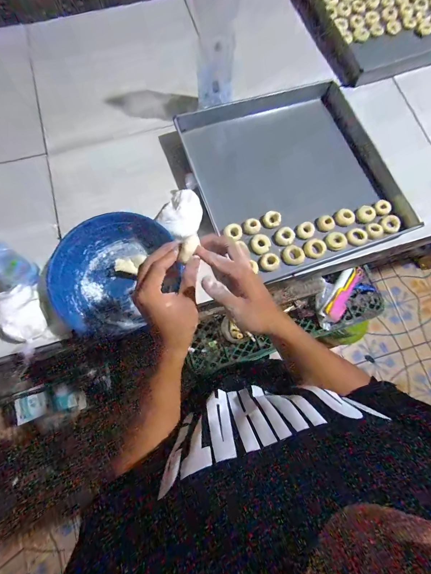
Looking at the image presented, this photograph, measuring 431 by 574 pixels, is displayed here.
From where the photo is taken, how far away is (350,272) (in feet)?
2.451

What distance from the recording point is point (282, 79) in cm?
89.4

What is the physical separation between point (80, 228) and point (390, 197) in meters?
0.724

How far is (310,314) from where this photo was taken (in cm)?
73.3

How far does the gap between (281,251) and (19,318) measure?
573mm

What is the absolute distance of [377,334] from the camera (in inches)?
57.07

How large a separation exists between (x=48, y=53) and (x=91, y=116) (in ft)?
0.423

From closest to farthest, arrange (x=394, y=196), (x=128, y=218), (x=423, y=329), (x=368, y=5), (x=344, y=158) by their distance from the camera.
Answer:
(x=128, y=218), (x=394, y=196), (x=344, y=158), (x=368, y=5), (x=423, y=329)

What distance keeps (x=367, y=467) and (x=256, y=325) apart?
186 millimetres

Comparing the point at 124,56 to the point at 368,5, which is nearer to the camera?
the point at 124,56

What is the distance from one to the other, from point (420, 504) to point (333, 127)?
0.815 m

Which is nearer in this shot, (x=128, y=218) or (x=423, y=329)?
(x=128, y=218)

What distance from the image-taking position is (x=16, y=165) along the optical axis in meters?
0.604

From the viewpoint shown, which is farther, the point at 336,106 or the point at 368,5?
the point at 368,5

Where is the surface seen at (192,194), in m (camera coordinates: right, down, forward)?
(-0.051, -0.209, 0.586)

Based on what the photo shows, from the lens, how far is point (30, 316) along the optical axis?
53.0cm

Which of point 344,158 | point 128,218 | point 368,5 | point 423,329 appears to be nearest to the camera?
point 128,218

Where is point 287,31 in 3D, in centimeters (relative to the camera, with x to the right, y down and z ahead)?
(22.4, -79.0, 81.1)

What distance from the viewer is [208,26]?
2.742ft

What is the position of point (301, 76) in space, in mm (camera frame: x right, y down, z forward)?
(287, -693, 859)

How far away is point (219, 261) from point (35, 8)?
26.79 inches

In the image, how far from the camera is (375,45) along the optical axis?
0.795 m

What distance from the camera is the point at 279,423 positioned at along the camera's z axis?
0.287m
